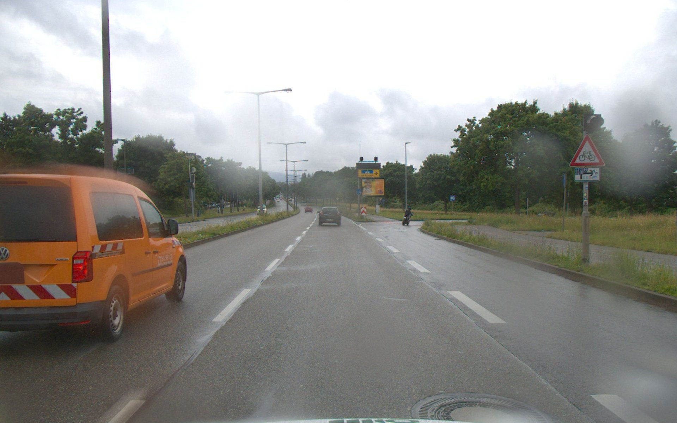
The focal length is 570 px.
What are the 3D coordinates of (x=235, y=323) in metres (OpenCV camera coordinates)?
(-1.37, 1.39, 7.17)

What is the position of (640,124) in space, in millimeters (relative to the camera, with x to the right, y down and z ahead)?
(37099, -9906, 71236)

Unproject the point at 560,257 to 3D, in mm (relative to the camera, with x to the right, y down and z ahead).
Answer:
(5529, 1207, 14514)

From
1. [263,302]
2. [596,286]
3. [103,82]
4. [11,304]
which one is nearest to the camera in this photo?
[11,304]

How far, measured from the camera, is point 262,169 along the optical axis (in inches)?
1890

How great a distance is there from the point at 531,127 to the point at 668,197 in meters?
23.2

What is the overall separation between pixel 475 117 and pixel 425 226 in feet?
97.7

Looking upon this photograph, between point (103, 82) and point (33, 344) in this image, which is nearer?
point (33, 344)

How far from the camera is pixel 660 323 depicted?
24.8ft

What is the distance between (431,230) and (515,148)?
1069 inches

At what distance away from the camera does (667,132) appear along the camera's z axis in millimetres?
71707

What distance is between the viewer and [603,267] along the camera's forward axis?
12.4 metres

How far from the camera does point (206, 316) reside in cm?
765

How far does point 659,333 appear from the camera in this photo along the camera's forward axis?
6943 millimetres

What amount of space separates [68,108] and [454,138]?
41.2 meters

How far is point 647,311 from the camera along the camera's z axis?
8637 mm

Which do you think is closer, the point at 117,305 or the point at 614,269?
the point at 117,305

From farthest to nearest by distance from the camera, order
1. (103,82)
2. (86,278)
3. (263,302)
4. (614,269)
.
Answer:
(103,82) > (614,269) > (263,302) > (86,278)

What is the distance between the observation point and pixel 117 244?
640 cm

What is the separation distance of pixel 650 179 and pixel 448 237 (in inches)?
2026

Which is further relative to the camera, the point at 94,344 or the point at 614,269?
the point at 614,269

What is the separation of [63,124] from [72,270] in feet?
195

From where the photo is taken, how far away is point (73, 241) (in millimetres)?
5260
